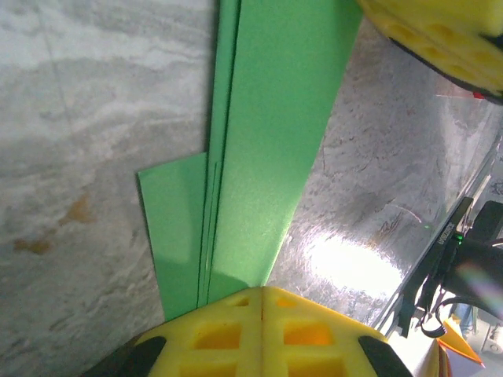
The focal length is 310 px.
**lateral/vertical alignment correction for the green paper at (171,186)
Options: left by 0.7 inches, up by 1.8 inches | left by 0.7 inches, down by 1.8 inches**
left by 0.7 inches, up by 1.8 inches

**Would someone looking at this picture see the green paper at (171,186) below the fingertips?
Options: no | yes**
no

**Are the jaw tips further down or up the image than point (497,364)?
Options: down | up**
up

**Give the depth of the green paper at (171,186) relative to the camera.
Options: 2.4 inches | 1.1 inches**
2.4 inches

